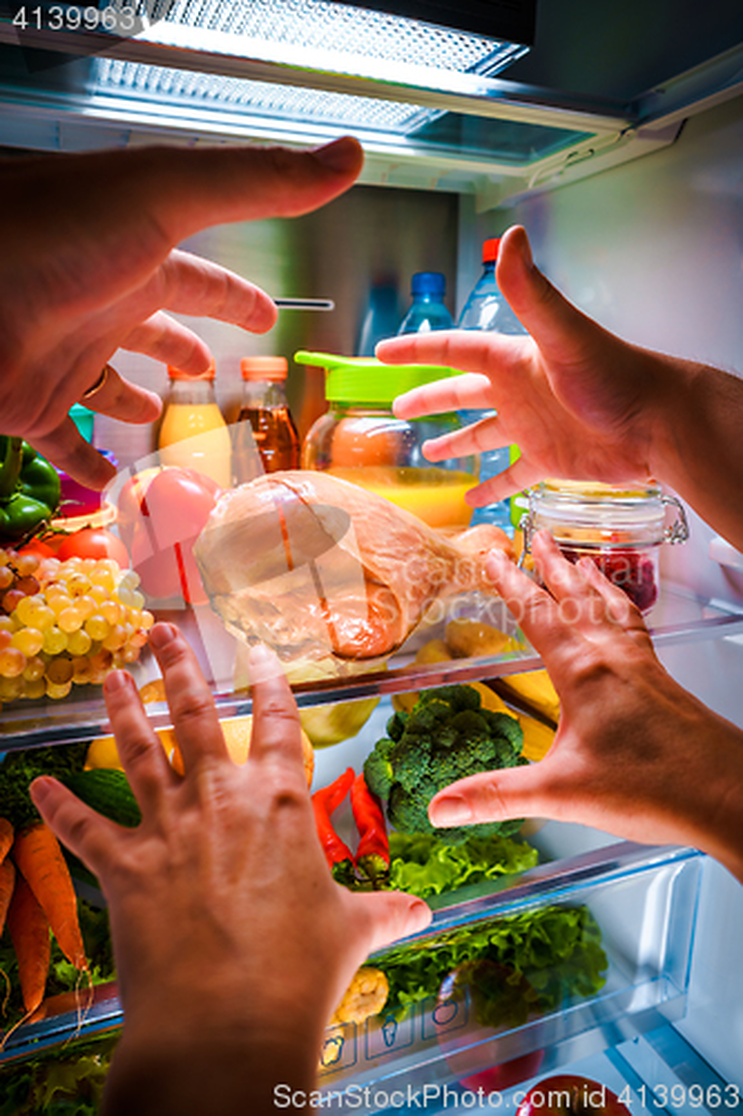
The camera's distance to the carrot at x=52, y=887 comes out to four hundred ninety-nine millimetres.
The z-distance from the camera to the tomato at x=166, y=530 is five hundred twenty-four millimetres.
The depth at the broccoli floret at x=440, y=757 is five hundred ninety-eight millimetres.
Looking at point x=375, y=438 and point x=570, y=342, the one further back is point x=375, y=438.
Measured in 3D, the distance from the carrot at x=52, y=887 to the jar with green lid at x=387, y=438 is three hundred ninety-eight millimetres.
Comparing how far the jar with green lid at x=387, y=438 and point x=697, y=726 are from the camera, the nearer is point x=697, y=726.
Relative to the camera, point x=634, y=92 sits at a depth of five hundred seventy-three millimetres.
